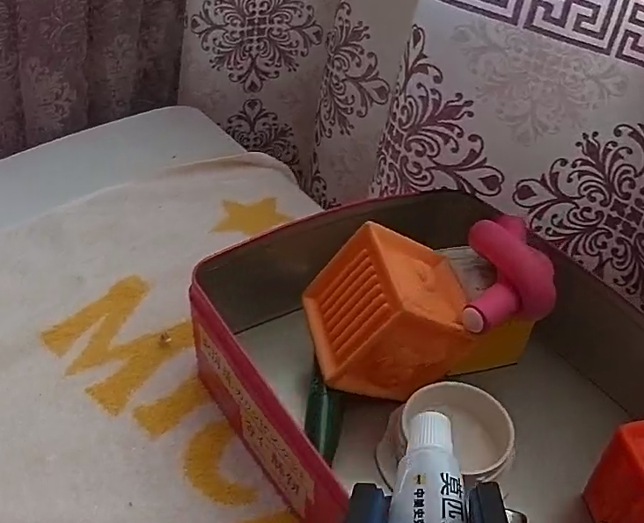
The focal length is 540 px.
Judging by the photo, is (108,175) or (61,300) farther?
(108,175)

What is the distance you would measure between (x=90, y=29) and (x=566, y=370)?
20.80 inches

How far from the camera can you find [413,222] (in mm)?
315

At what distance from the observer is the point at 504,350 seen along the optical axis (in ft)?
0.866

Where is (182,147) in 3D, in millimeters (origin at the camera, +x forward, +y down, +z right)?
(471, -105, -127)

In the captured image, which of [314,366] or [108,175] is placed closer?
[314,366]

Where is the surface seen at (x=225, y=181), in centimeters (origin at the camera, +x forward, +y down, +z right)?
(41.2, -6.3, -7.5)

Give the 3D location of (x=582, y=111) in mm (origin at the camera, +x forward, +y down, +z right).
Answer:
(264, -88, 137)

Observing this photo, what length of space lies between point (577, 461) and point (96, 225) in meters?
0.337

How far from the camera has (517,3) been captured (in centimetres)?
23.7

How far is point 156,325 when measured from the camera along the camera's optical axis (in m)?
0.288

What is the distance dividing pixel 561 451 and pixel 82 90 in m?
0.538

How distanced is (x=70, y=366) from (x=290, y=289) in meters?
0.126

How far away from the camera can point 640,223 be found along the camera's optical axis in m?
0.290

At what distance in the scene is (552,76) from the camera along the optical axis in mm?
253

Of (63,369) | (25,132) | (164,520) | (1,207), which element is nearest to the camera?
(164,520)

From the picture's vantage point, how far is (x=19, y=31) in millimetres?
440

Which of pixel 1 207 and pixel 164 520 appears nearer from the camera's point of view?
pixel 164 520

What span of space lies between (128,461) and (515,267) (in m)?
0.192

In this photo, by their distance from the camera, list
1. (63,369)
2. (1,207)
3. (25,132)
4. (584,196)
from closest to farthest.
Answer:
(63,369), (584,196), (1,207), (25,132)

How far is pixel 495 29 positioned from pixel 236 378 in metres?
0.207

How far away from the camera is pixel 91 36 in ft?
1.608

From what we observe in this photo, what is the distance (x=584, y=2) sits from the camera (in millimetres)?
223
